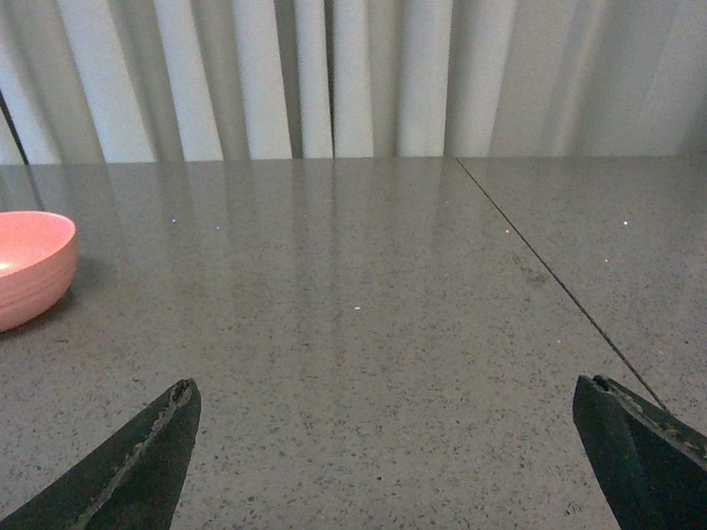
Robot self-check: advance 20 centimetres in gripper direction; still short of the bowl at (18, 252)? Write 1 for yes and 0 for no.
1

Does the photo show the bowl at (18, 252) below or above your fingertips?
above

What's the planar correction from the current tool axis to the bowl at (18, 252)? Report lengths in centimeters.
27.4 centimetres left and 9.9 centimetres down

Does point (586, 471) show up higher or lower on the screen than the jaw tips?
lower

